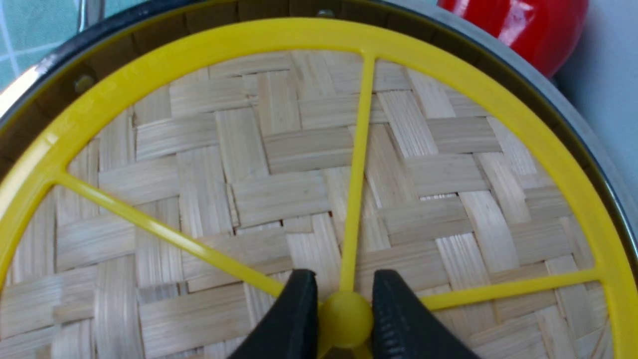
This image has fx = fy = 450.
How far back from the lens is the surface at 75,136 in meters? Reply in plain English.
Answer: 0.143 metres, roughly.
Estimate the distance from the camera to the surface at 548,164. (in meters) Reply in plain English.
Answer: Somewhere near 0.155 metres.
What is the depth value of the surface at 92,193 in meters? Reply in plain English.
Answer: Estimated at 0.135 metres.
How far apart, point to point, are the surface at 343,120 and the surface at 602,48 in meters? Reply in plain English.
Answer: Roughly 0.182 metres in a straight line.
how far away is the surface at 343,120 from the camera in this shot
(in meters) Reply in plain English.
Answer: It's 0.152 metres away.
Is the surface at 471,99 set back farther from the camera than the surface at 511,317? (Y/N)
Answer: Y
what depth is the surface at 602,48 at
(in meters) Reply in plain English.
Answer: I'd say 0.248 metres.
